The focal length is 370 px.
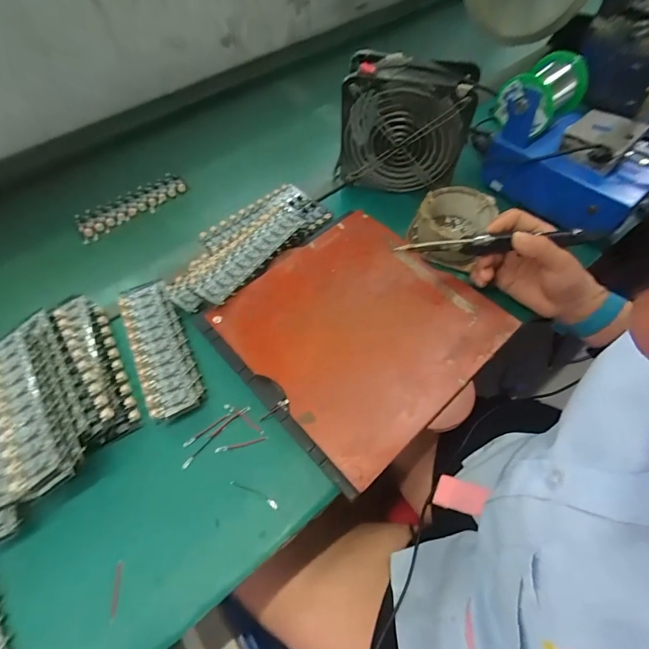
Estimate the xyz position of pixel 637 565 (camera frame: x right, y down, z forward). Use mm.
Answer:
(148, 114, 173)

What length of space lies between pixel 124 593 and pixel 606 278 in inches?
29.38

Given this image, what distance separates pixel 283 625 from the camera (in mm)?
422

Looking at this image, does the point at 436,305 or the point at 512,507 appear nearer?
the point at 512,507

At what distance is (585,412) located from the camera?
0.891ft

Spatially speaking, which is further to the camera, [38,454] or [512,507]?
[38,454]

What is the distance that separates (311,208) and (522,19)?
1.805ft

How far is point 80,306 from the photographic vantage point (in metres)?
0.412

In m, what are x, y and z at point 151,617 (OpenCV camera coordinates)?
(-0.135, 0.229, 0.287)

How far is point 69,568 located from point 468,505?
14.18 inches

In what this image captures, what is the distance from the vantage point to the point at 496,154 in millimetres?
477

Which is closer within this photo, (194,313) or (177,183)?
(194,313)

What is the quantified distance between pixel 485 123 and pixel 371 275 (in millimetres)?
311

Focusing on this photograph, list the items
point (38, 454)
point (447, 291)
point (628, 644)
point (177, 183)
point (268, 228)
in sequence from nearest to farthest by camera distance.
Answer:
point (628, 644) → point (38, 454) → point (447, 291) → point (268, 228) → point (177, 183)

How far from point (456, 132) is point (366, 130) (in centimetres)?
10.5

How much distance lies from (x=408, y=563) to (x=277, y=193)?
48.4 centimetres

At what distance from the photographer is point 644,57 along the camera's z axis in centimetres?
53.0

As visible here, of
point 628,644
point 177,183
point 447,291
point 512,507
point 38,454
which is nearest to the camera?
point 628,644

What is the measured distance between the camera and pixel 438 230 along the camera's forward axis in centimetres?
42.0

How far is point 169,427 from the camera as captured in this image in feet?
1.175

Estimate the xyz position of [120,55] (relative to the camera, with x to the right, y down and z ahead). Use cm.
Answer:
(-34.7, -45.7, 62.3)

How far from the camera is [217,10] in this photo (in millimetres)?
707

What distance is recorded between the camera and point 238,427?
1.165 feet
